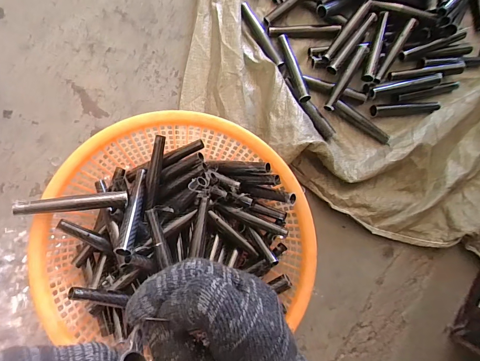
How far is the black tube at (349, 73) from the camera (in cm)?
60.7
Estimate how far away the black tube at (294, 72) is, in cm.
60.7
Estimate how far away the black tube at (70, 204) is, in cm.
43.9
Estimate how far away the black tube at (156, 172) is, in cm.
51.0
